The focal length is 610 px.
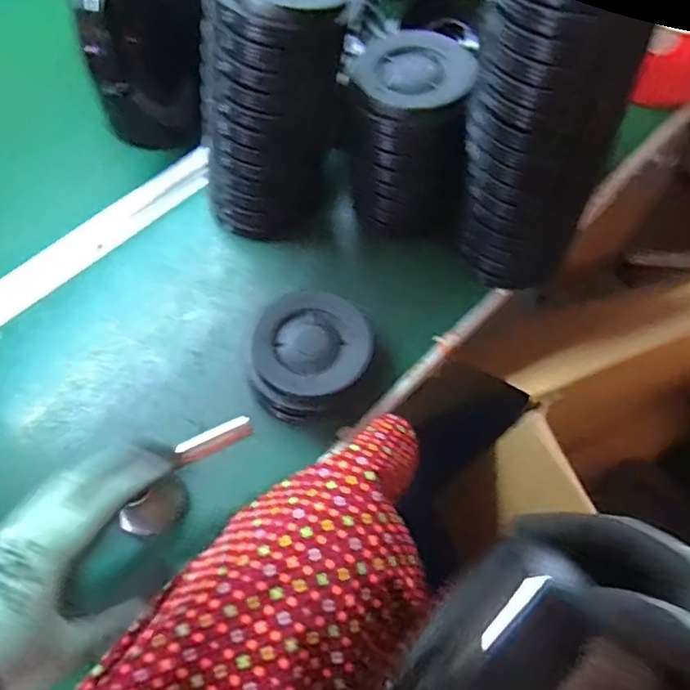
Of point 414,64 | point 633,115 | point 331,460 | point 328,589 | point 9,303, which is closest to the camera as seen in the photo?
point 328,589

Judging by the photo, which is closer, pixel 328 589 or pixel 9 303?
pixel 328 589

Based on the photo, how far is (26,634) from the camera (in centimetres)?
30.0

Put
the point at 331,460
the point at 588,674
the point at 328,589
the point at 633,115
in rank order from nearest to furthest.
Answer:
the point at 588,674 → the point at 328,589 → the point at 331,460 → the point at 633,115

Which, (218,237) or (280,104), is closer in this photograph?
(280,104)

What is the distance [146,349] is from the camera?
1.986ft

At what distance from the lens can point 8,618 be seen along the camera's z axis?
11.73 inches

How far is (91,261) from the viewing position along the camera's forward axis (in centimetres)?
64.9

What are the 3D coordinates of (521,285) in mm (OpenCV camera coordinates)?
(182, -61, 631)

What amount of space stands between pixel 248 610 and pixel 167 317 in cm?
32.3

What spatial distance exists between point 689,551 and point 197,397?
1.376ft

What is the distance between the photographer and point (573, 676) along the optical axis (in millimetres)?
306

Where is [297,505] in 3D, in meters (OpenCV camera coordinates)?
(-0.035, 0.117, 0.446)

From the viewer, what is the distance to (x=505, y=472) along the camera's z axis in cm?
62.6

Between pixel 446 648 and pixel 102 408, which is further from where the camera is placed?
pixel 102 408

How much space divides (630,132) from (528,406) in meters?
0.437

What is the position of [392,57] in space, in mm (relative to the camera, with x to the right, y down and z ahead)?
(43, -265, 562)

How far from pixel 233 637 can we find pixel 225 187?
1.476ft

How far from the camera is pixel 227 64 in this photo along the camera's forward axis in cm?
54.3

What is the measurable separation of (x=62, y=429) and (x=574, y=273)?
1194 millimetres

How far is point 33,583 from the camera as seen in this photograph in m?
0.307

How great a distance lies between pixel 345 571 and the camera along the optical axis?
41.5 cm

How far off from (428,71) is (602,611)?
45.7 centimetres
